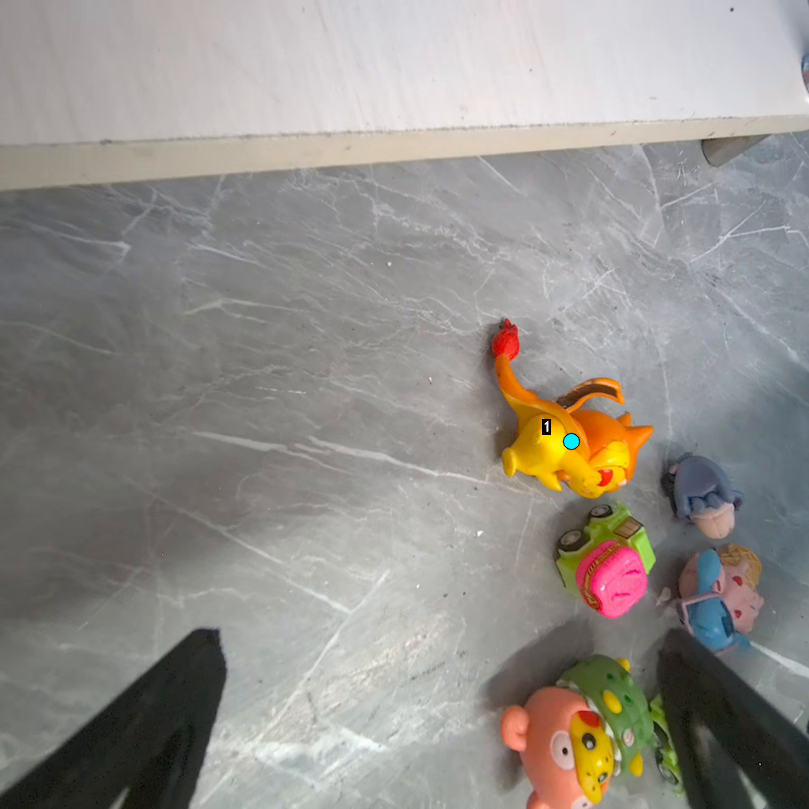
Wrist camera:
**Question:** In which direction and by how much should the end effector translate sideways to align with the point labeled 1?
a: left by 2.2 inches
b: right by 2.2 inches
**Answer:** b

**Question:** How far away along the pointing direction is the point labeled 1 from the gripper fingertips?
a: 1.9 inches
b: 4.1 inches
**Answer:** b

